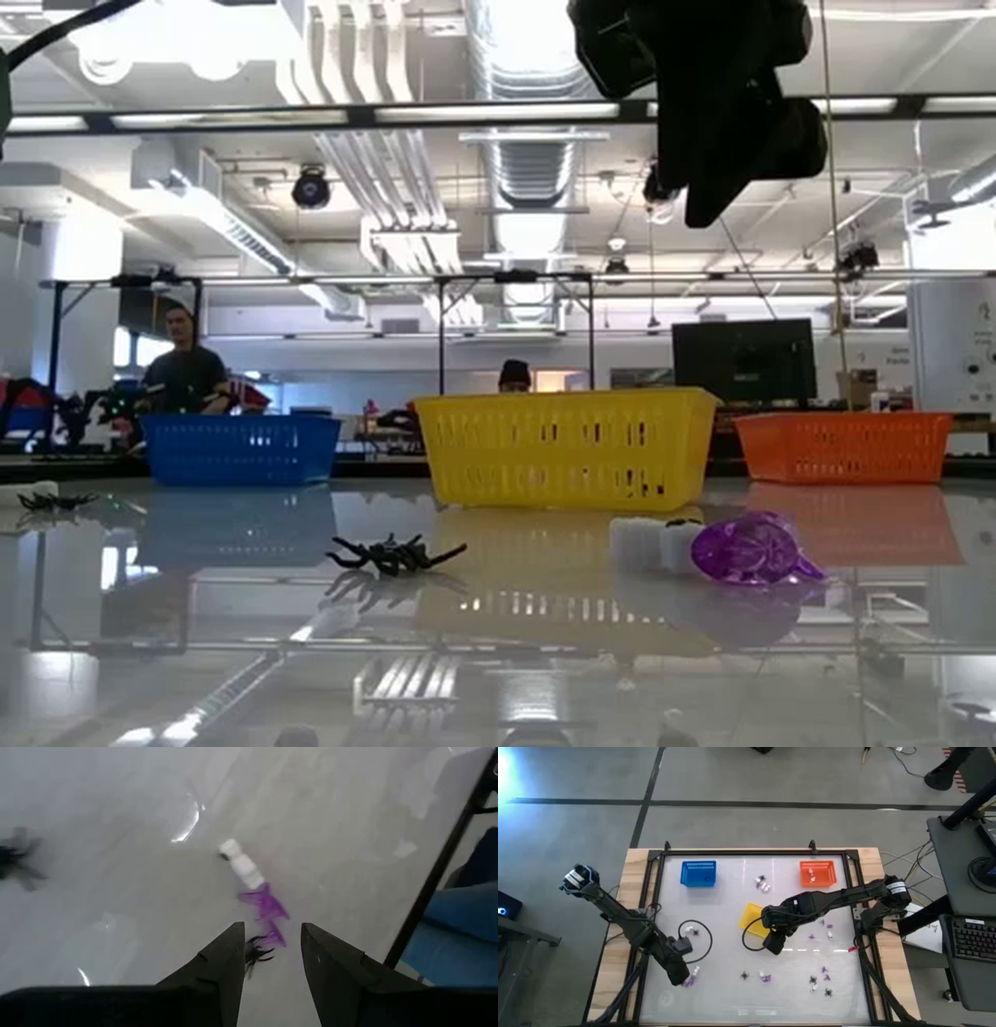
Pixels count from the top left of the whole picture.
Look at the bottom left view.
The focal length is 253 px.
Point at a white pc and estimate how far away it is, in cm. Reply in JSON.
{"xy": [240, 866], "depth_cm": 15.8}
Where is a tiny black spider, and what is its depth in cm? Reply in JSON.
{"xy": [257, 951], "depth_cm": 18.6}
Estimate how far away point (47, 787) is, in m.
0.121
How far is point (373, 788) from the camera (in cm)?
20.1
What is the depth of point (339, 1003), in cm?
7.0
